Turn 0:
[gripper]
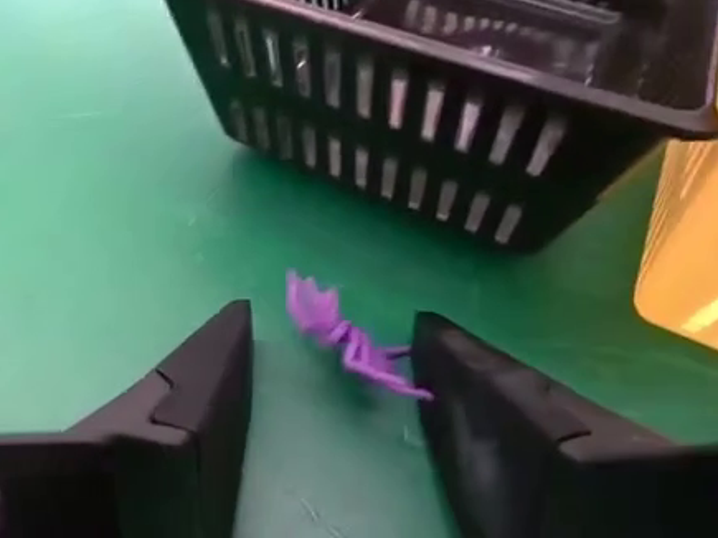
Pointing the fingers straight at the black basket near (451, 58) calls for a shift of 0.6 inches to the right and 2.1 inches up.
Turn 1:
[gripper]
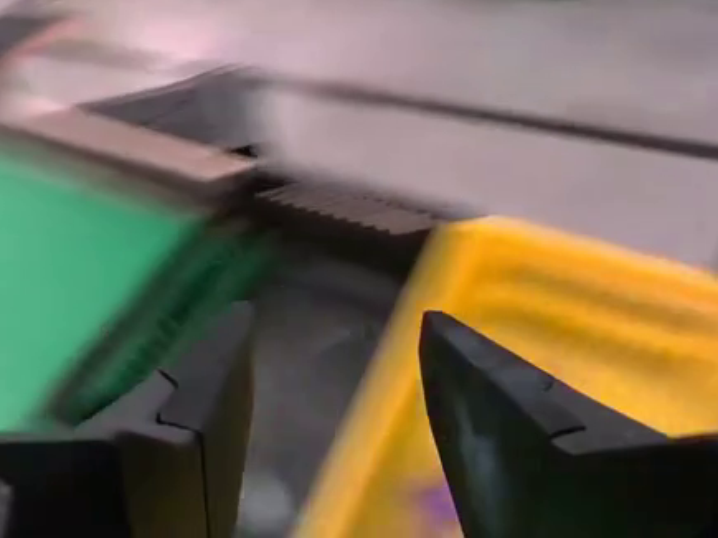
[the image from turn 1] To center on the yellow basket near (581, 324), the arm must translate right.
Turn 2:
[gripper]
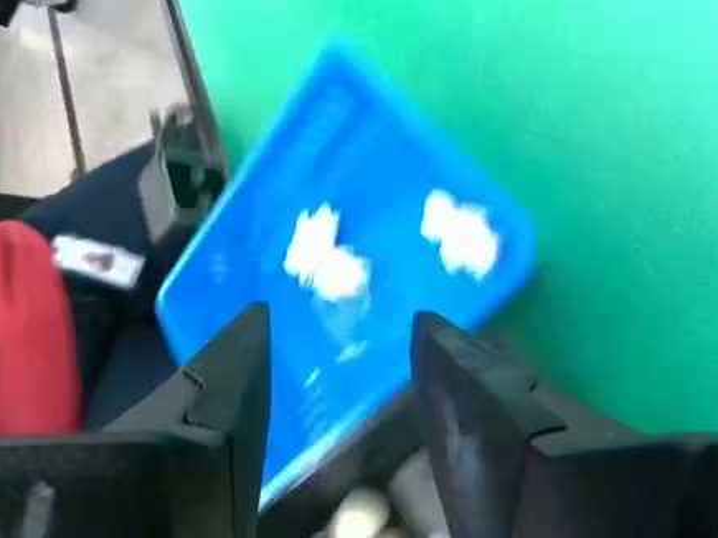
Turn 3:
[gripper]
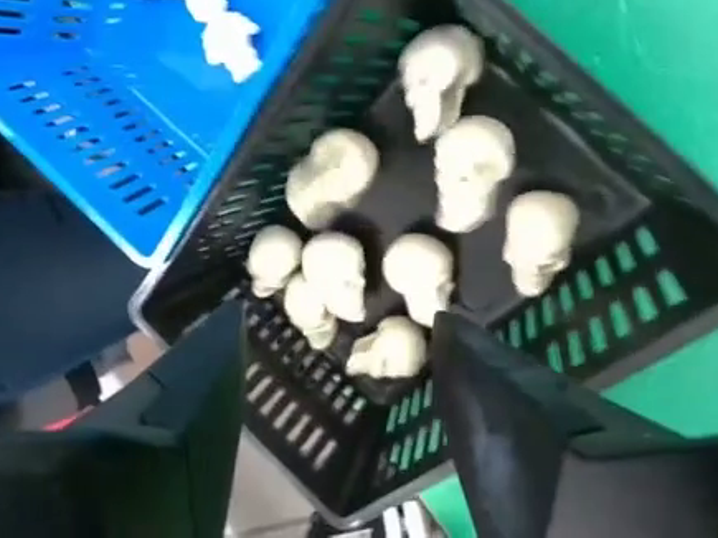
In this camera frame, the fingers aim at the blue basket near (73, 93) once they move up.
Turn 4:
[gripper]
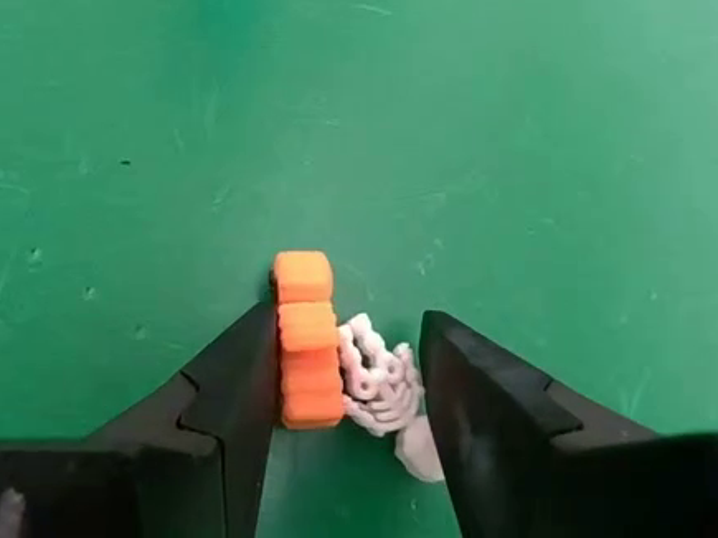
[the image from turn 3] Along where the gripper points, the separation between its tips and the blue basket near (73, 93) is 5.1 inches.
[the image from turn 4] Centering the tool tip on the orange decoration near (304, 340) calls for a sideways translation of 0.3 inches to the left.
